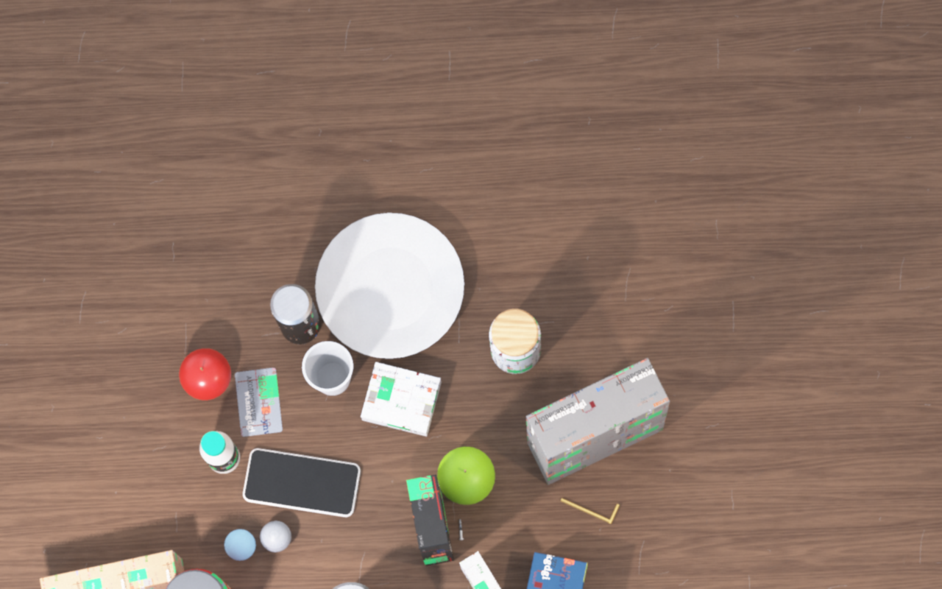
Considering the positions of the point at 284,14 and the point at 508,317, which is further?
the point at 284,14

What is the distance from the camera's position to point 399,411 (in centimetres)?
344.0

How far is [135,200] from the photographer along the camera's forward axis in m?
3.54

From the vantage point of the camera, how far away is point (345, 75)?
3571mm

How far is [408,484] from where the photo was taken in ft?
10.72

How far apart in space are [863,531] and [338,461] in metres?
0.68

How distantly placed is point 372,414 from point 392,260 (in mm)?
214

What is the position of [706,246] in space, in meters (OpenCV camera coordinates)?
(0.312, -0.064, 3.505)

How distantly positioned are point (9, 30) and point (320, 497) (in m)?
0.77

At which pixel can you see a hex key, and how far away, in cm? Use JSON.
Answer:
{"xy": [592, 512], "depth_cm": 342.9}

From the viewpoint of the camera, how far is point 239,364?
3489mm

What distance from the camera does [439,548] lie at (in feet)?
10.77

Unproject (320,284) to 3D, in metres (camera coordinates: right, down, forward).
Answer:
(-0.198, -0.013, 3.488)

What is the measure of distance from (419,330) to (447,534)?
33.8cm

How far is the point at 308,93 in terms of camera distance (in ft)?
11.70

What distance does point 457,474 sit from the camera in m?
3.38
